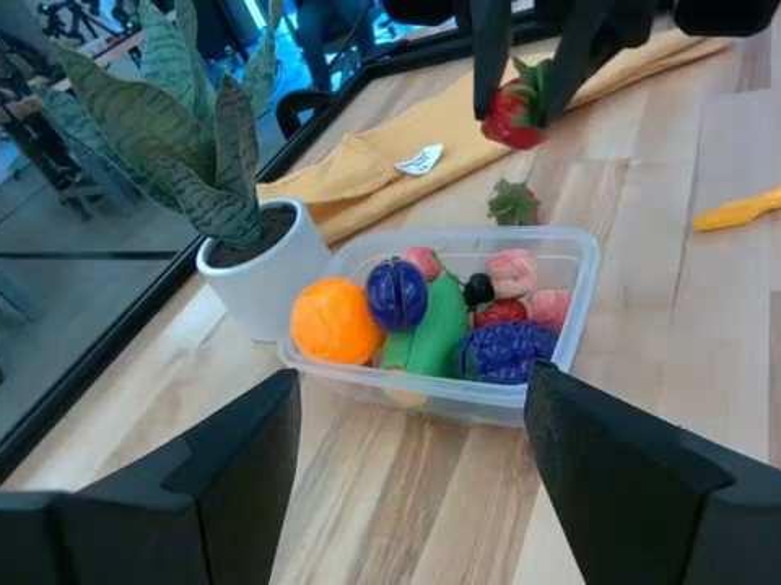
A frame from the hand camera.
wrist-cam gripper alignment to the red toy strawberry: 5.6 cm right, 5.2 cm up.
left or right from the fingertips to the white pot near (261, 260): Left.
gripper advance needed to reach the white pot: 26.0 cm.
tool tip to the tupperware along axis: 19.6 cm.
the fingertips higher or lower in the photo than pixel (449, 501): Higher.
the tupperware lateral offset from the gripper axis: 10.5 cm right.
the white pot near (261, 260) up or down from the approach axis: Down.
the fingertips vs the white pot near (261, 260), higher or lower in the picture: Lower.
